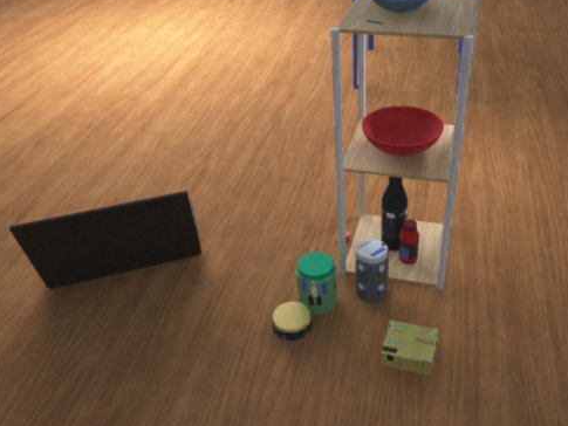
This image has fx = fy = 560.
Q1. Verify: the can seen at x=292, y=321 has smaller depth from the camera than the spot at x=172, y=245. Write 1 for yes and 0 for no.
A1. 1

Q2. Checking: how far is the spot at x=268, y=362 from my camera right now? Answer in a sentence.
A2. Looking through the camera, the spot at x=268, y=362 is about 1.14 meters away.

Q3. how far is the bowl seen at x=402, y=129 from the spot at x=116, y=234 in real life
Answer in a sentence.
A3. A string stretched from the spot at x=116, y=234 to the bowl seen at x=402, y=129 would measure 0.67 meters.

